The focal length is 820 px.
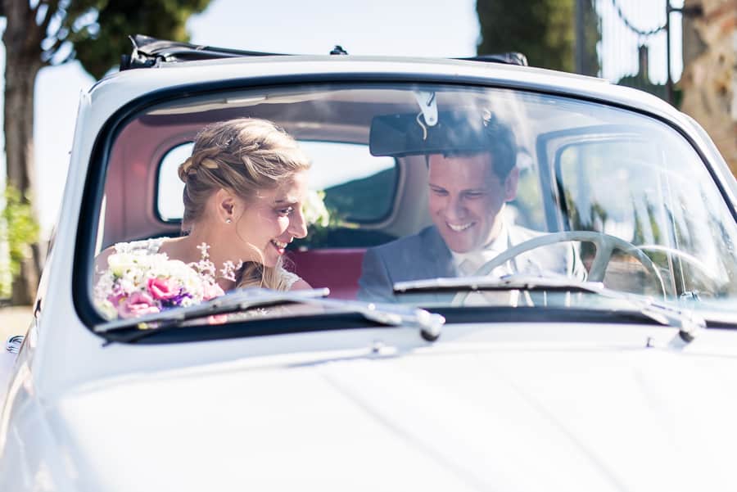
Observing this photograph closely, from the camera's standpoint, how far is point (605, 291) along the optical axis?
172cm

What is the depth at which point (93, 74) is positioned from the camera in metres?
12.9

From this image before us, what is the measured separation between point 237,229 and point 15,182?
11230 millimetres

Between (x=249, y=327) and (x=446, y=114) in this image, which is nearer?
(x=249, y=327)

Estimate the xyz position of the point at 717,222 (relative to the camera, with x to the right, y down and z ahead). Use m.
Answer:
(0.89, -0.06, 2.09)

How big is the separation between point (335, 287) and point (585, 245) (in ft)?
2.28

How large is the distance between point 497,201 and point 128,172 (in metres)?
1.04

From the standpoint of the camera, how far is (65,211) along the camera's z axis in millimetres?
1756

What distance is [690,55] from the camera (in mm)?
8312

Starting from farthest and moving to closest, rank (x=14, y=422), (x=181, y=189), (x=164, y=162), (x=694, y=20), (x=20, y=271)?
(x=20, y=271), (x=694, y=20), (x=164, y=162), (x=181, y=189), (x=14, y=422)

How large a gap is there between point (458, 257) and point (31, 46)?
39.8 feet

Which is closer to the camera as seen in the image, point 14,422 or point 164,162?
point 14,422

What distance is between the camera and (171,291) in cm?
180

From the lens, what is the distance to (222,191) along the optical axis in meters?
2.32

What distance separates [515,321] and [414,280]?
0.74ft

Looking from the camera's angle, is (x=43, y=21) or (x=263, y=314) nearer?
(x=263, y=314)

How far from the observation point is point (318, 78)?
1.96 m

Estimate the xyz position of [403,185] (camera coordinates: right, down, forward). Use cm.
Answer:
(17, -30, 409)

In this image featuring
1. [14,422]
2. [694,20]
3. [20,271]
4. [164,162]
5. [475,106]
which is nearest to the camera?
[14,422]

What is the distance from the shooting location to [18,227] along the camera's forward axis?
1083 centimetres

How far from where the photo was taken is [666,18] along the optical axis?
6535 millimetres

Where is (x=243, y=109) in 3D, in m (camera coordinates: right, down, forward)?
(-0.32, -0.35, 2.10)

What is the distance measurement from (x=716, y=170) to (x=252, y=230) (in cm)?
124
